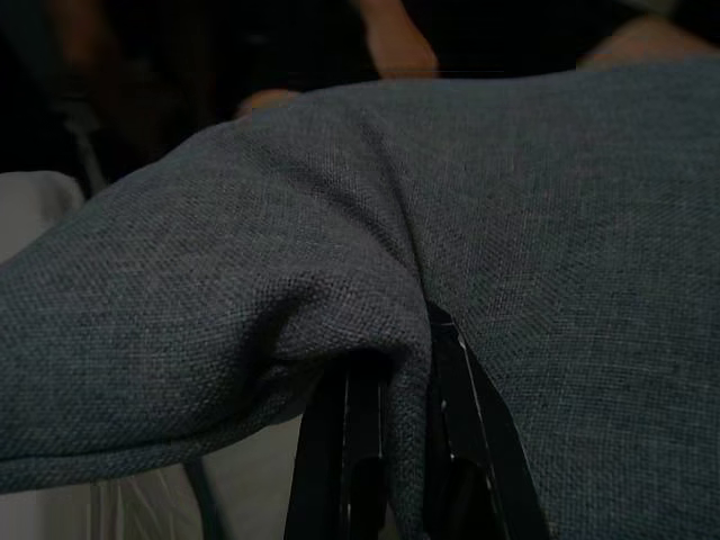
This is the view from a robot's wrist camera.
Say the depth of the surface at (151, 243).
The z-distance from the camera to the surface at (151, 243) is 8.0 centimetres.
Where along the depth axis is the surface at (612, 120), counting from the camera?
The camera is separated from the surface at (612, 120) by 13.0 centimetres.
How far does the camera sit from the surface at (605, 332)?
The distance from the camera to the surface at (605, 332) is 9.3 centimetres.
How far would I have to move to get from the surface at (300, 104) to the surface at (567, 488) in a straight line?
distance from the surface at (300, 104) to the surface at (567, 488) is roughly 11.2 centimetres
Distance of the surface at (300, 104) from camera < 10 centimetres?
no
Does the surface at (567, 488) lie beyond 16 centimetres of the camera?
no
